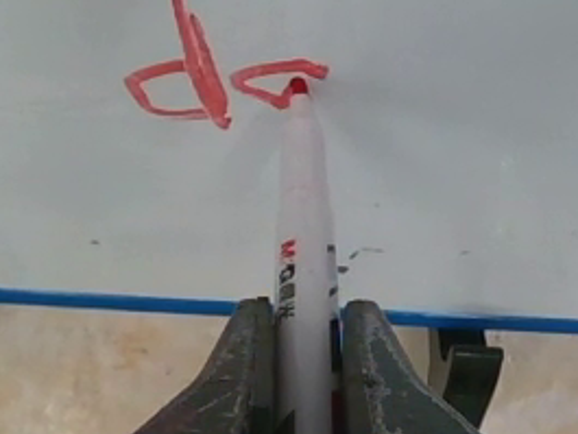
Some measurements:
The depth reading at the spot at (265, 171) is 201 millimeters.
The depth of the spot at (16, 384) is 263 millimeters.
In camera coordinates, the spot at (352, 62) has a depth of 175 millimeters.
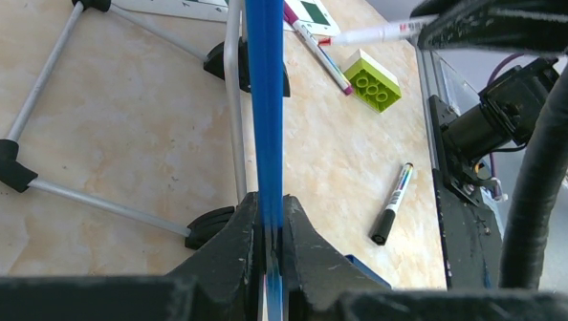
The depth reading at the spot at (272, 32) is 69 millimeters.
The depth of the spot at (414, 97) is 601 millimeters.
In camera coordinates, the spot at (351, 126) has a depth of 426 millimeters.
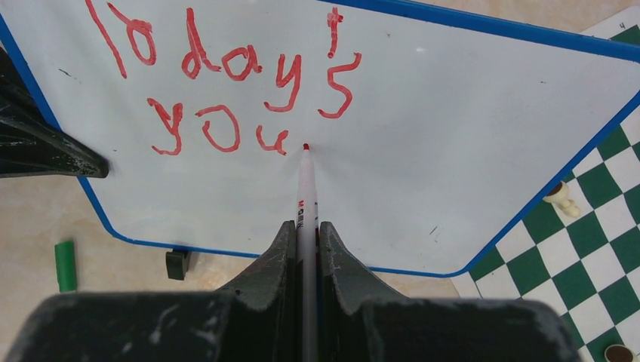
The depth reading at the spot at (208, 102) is 165 millimeters.
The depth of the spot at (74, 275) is 275 millimeters.
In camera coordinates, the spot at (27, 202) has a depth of 278 millimeters.
